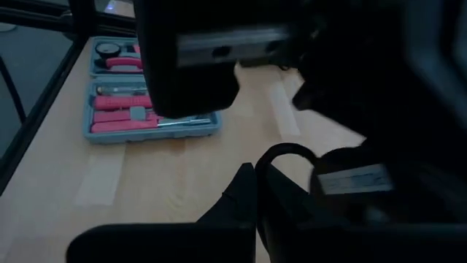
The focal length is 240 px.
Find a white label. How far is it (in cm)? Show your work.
Location: (365, 179)
Edge pixels: (321, 181), (389, 177)
Apparent size = sqrt((389 - 321)^2 + (181 - 177)^2) = 68 px
Real size: about 2.7 cm
Distance from the camera = focal length * real size / apparent size = 240 * 2.7 / 68 = 9.5 cm
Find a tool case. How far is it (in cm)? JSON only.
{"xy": [120, 120], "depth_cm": 35.8}
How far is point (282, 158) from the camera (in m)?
0.41
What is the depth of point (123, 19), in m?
0.54
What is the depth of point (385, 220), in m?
0.09
